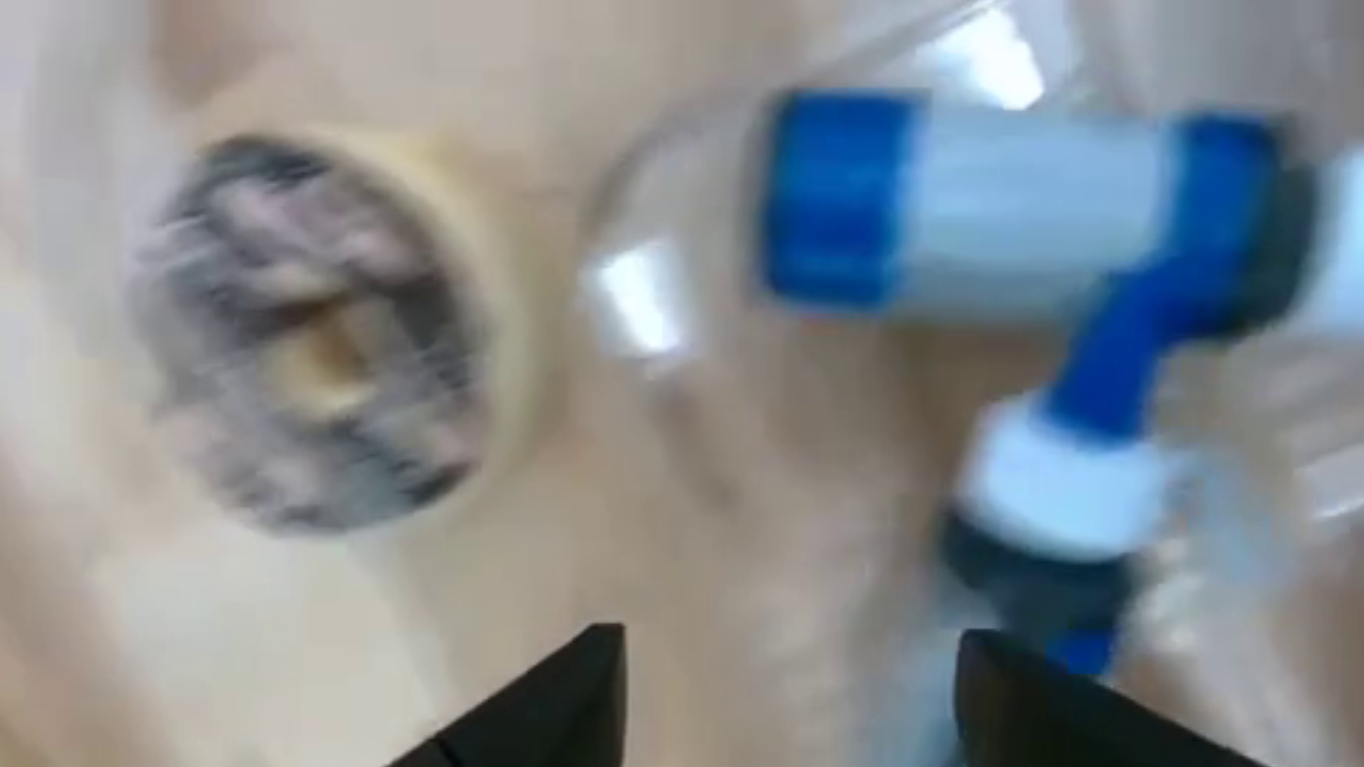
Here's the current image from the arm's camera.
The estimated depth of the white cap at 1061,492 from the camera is 13 centimetres.
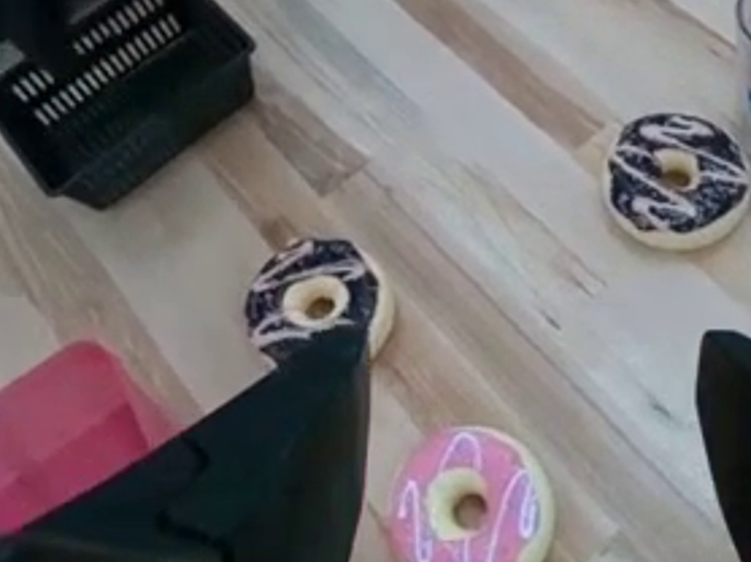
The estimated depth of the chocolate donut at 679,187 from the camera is 49 centimetres.
